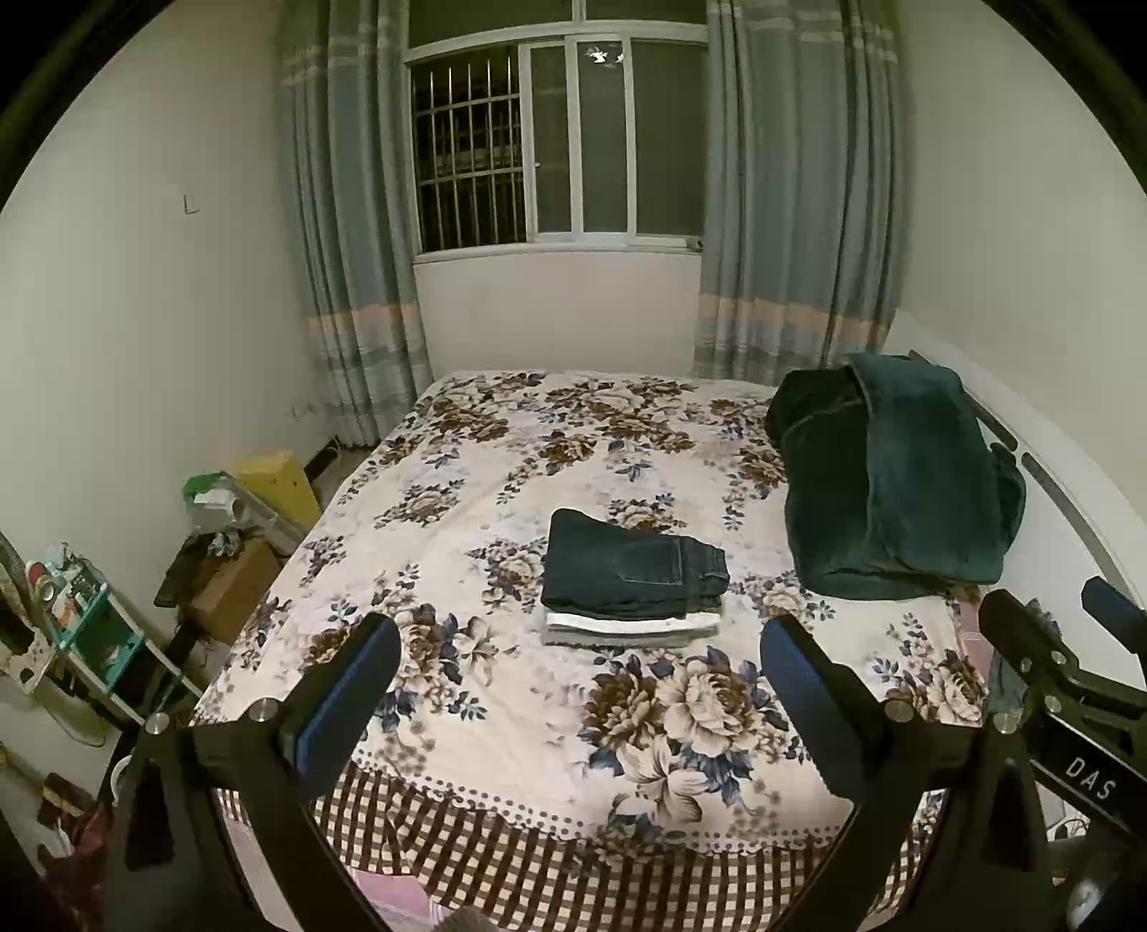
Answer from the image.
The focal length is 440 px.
[INFO] true length of the jeans at (603, 571) (cm): 32.8
[INFO] distance from the floral bedsheet at (547, 788) to the green blanket at (897, 506) (cm): 89.4
[INFO] nearer of the jeans at (603, 571) and the floral bedsheet: floral bedsheet
